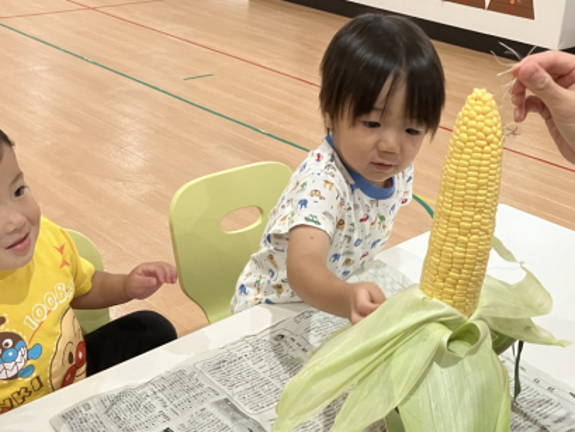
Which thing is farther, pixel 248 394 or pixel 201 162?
pixel 201 162

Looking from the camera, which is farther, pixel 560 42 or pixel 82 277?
pixel 560 42

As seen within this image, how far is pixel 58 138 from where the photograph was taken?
11.6 ft

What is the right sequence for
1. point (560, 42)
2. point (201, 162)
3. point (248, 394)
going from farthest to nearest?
point (560, 42)
point (201, 162)
point (248, 394)

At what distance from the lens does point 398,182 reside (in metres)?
1.47

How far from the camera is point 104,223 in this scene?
109 inches

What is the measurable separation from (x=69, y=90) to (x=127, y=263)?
1979 millimetres

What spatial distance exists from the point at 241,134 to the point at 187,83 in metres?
0.88

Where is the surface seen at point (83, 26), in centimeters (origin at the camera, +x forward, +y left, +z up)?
(538, 144, 135)

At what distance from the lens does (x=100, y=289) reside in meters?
1.36

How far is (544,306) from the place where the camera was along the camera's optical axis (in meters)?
0.87

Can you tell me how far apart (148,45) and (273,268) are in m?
3.93

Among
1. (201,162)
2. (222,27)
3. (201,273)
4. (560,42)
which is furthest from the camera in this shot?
(222,27)

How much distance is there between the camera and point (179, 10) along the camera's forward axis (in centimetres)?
593

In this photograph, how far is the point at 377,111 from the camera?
1.26 metres

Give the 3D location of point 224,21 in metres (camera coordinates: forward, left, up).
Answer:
(5.65, 0.47, 1.48)

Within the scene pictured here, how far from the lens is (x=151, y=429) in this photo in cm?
90

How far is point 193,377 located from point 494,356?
1.45 feet

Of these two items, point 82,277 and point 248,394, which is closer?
point 248,394

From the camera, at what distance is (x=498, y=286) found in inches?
34.8

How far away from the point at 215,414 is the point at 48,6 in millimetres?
5547

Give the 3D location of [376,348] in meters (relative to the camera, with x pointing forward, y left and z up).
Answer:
(0.75, -0.09, -0.14)

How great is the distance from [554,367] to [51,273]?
0.83 metres
